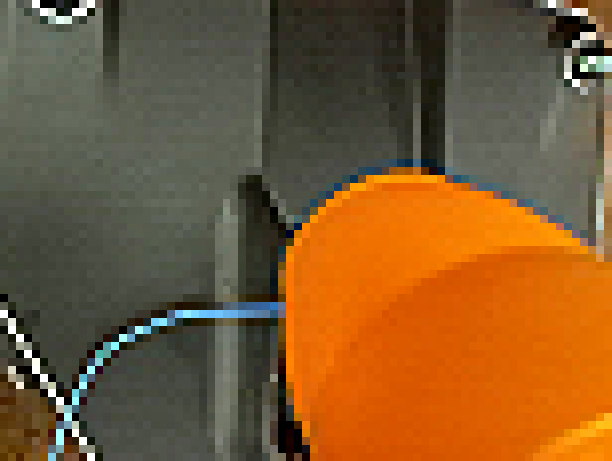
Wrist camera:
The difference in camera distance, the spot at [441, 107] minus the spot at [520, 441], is 21.2 inches.
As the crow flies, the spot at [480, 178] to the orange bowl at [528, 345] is 22.2 inches.
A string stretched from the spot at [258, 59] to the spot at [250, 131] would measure 2.2 inches.
